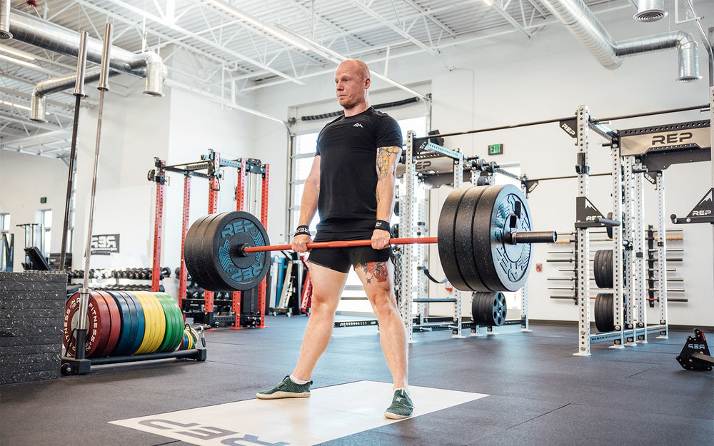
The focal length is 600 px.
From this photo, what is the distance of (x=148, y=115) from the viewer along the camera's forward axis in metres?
10.1

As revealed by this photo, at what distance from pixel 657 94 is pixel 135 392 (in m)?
7.21

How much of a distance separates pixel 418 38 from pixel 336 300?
25.7 feet

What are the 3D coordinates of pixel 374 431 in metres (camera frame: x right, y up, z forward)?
(0.05, -0.65, 1.86)

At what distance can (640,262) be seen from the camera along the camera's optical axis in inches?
215

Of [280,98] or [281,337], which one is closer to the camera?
[281,337]

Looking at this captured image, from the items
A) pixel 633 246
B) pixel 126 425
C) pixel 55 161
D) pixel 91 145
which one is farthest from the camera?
pixel 55 161

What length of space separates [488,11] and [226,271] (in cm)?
686

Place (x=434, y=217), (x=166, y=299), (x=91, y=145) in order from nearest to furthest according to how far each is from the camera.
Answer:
(x=166, y=299), (x=434, y=217), (x=91, y=145)

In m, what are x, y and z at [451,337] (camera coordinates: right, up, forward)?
(0.90, -1.10, 5.71)

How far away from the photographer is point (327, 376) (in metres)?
3.04

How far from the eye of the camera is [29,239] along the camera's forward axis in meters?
13.1

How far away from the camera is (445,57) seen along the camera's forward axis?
30.5 ft

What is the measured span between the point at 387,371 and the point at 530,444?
1.61 metres

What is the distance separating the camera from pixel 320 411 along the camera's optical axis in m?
2.12

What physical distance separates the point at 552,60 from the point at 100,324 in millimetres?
7137

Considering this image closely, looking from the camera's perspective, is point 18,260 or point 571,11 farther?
point 18,260

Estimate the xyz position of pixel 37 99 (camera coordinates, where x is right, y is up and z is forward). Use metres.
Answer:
(-4.78, 1.85, 8.95)

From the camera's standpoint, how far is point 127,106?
1036 cm

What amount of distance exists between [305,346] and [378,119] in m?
0.90

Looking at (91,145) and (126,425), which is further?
(91,145)

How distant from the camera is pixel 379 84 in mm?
10062

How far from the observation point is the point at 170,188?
9.77 metres
